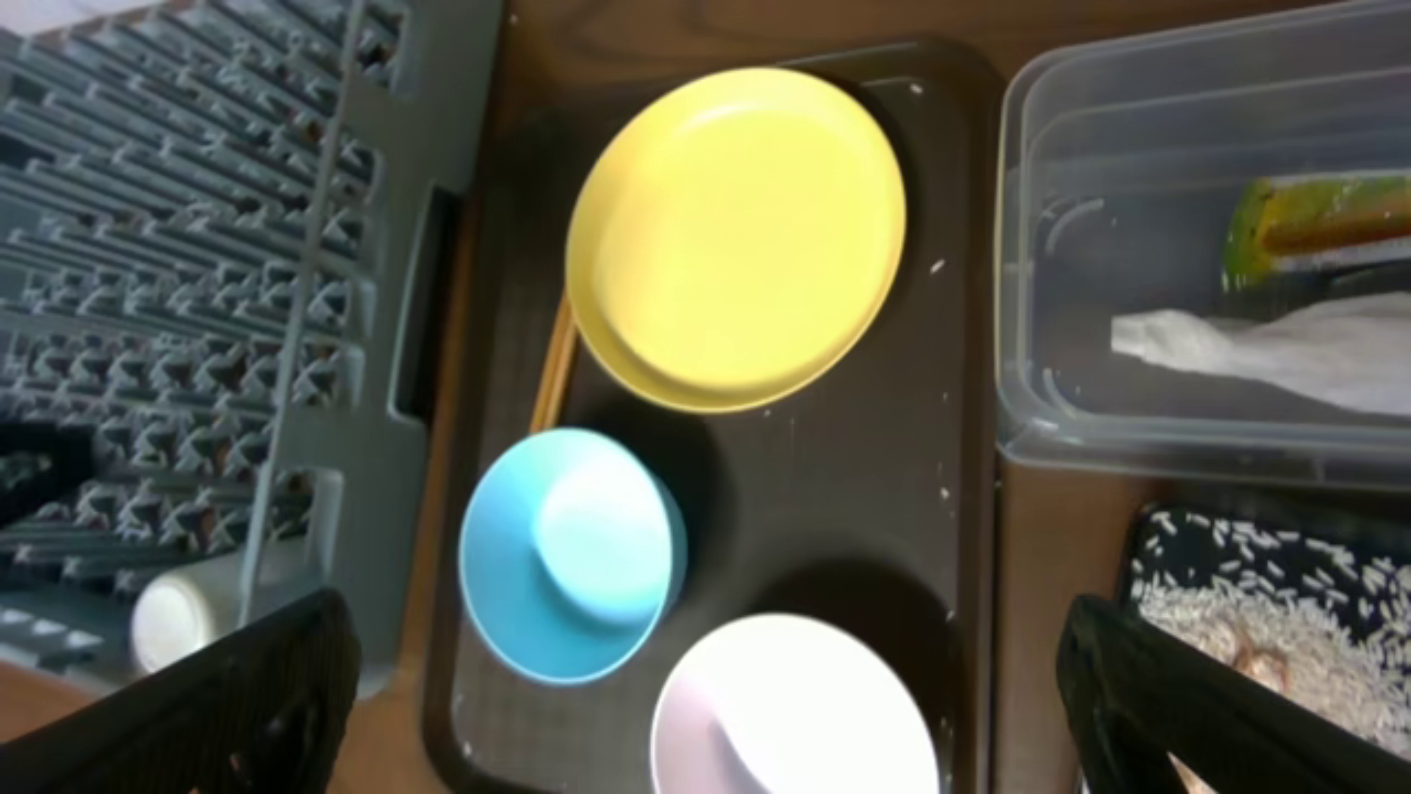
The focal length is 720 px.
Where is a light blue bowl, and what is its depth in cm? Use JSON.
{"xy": [569, 530], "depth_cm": 39.2}
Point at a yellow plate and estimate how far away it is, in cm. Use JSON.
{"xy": [737, 230], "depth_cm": 38.3}
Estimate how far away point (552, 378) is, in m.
0.410
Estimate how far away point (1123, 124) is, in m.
0.317
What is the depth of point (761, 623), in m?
0.298
